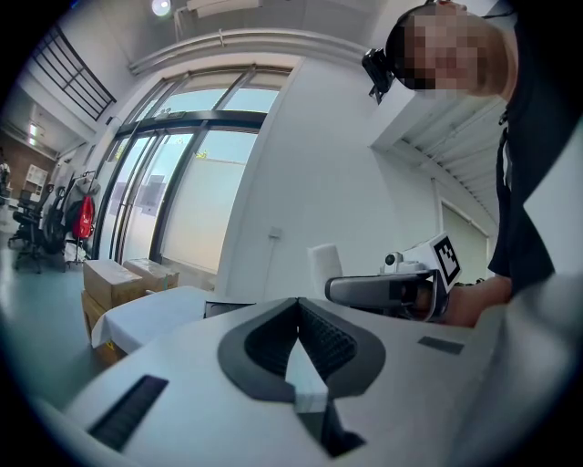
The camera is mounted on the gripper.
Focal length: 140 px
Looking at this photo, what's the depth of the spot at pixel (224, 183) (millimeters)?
about 1405 mm

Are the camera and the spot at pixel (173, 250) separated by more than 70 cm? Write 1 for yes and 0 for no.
1

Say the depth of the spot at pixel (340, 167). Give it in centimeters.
about 120.3 cm

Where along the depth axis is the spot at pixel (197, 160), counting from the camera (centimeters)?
about 142.2 cm

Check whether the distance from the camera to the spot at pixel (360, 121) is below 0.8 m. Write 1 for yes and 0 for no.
0

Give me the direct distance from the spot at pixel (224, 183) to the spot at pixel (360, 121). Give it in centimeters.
about 179.6 cm

